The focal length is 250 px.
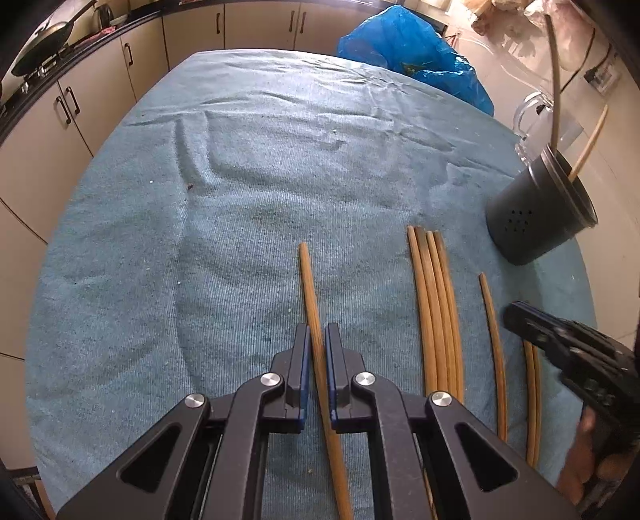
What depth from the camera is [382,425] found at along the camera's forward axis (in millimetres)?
57

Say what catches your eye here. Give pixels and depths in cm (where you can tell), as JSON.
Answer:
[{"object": "blue towel", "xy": [248, 192], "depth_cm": 15.7}, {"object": "lone chopstick", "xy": [494, 340], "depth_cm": 14.6}, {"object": "glass mug", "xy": [536, 120]}, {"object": "single chopstick", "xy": [310, 288], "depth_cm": 13.8}, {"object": "blue plastic bag", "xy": [412, 56]}]

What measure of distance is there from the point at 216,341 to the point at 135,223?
0.330ft

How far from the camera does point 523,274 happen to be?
0.182 meters

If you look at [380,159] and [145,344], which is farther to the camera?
[380,159]

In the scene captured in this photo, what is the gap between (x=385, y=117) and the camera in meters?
0.228

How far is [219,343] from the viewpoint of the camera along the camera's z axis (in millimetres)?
118

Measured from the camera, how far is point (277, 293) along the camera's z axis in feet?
0.441

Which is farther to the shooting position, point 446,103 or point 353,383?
point 446,103

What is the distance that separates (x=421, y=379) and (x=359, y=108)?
0.262 meters

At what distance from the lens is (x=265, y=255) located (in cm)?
14.1

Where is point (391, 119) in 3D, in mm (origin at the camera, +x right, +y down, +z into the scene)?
(82, -165, 229)

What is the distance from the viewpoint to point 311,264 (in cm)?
14.5

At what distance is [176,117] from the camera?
0.179 m

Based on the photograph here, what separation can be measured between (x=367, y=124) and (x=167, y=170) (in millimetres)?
189

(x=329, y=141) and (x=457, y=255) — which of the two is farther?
(x=329, y=141)

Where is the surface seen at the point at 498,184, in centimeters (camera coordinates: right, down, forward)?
(22.0, -10.2, 22.8)

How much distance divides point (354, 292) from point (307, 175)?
92 millimetres
